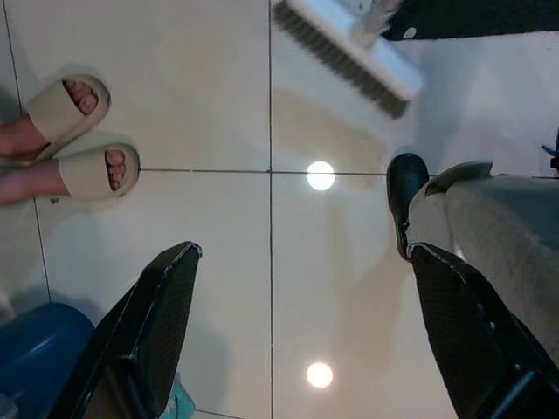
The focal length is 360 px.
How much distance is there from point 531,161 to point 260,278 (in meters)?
0.481

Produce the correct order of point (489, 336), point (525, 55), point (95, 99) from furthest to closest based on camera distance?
point (95, 99) > point (525, 55) > point (489, 336)

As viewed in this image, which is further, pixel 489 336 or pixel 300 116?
pixel 300 116

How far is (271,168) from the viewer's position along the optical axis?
2.025 ft

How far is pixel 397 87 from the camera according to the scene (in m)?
0.536

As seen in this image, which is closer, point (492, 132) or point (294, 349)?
point (492, 132)

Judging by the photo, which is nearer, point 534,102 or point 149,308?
point 149,308

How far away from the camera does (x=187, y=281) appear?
10.3cm

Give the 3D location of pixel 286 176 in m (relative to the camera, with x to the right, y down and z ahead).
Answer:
(0.007, -0.054, 0.615)

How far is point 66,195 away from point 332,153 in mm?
483

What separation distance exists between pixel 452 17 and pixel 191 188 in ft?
1.622

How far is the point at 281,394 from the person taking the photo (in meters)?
0.715

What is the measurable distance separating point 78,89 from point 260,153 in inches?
13.45

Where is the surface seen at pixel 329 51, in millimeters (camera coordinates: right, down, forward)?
(75, -246, 557)

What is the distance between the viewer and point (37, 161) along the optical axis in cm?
65.6

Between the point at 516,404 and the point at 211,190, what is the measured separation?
23.72 inches

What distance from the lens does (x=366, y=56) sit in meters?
0.515

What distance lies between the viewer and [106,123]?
65.8 centimetres

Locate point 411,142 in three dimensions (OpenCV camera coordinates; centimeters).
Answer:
(20.8, -10.4, 56.9)

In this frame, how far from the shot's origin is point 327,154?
596mm

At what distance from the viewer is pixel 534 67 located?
51.0 centimetres

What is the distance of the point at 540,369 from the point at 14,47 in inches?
34.14

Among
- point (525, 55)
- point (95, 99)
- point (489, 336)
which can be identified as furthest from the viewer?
point (95, 99)
